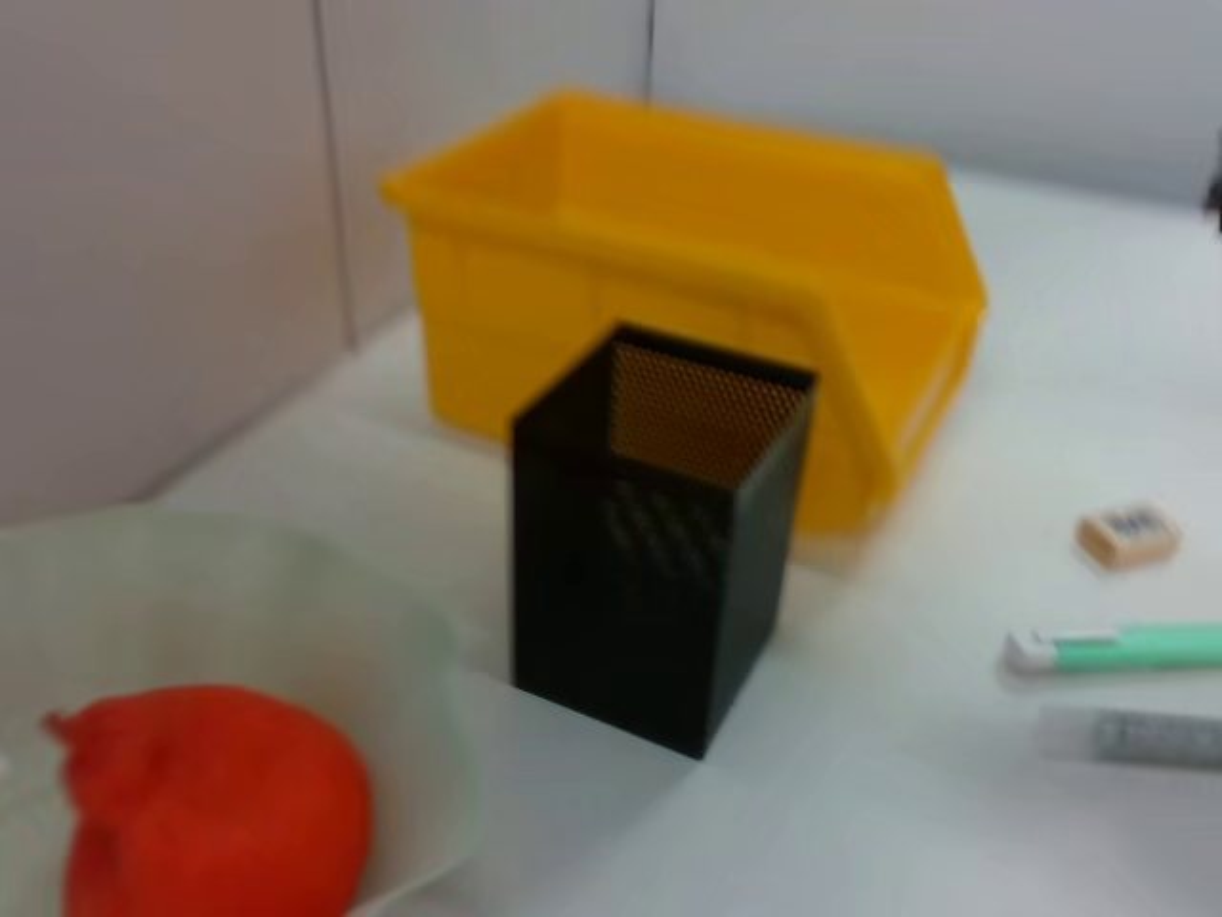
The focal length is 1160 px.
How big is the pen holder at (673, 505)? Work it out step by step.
True span ~ 12.9 cm
Opposite edges: (608, 723), (678, 338)
Span in pixels = sqrt((678 - 608)**2 + (723 - 338)**2) = 391 px
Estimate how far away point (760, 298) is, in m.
0.40
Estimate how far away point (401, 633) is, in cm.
35.2
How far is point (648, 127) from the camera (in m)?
0.53
